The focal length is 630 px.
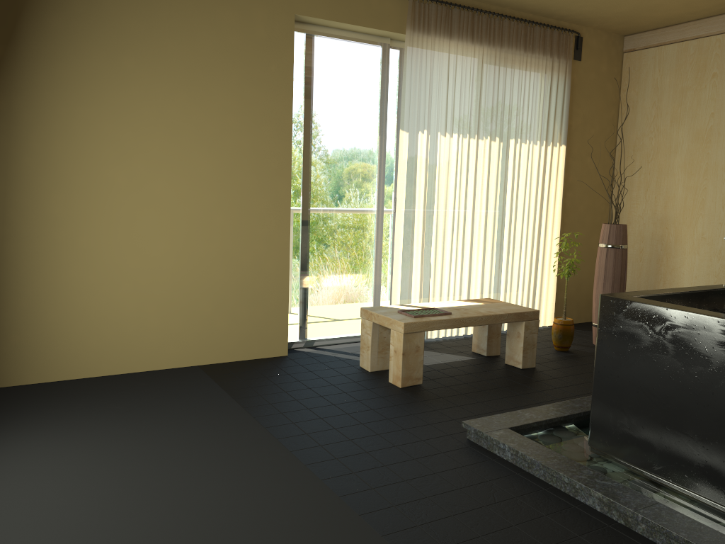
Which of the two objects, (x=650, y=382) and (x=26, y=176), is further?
(x=26, y=176)

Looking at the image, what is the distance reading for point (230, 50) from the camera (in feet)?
13.0

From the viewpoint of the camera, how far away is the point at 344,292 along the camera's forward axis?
4786mm

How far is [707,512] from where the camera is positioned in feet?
7.76

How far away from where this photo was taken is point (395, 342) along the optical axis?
12.5ft

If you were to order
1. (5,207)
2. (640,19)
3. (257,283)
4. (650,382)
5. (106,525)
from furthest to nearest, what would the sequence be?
(640,19) → (257,283) → (5,207) → (650,382) → (106,525)

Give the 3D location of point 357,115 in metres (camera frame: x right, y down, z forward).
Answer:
(-0.03, -1.09, 4.67)

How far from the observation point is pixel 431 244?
16.0ft

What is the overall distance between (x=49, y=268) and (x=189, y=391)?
106cm

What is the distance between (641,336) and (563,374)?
163cm

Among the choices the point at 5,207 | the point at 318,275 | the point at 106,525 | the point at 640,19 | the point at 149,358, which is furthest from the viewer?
the point at 640,19

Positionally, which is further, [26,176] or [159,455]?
[26,176]

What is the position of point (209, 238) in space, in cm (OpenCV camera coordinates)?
(-98, -15, 404)

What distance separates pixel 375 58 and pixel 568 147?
6.59 feet

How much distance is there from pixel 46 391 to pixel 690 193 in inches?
197

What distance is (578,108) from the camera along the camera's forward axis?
5.57 m

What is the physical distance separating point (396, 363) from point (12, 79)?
8.76 feet

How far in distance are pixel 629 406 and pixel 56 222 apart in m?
3.14

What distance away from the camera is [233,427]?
121 inches

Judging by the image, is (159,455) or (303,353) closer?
(159,455)

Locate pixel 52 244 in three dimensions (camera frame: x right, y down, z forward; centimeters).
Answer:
(-177, -10, 359)

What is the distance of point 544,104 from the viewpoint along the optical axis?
17.4 ft

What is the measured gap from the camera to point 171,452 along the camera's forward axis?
277 cm
